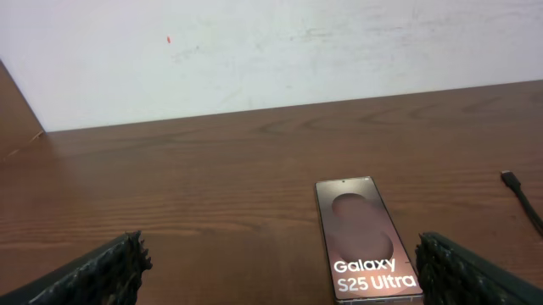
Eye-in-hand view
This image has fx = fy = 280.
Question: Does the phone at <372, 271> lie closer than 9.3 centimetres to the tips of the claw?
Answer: no

